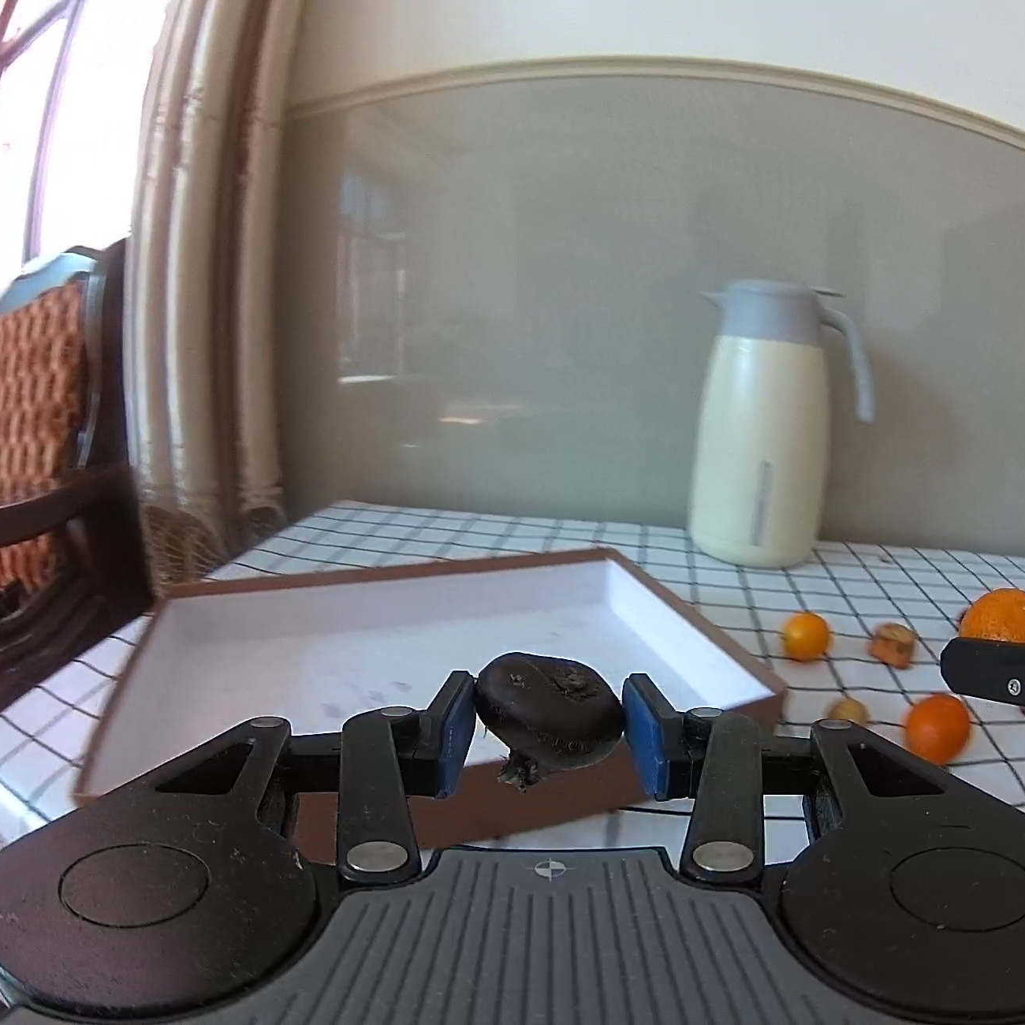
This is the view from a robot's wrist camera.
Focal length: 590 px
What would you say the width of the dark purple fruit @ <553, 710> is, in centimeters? ~3.1cm.
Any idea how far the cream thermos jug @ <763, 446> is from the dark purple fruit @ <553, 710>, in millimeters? ~448mm.
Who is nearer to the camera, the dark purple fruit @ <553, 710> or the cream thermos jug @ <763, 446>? The dark purple fruit.
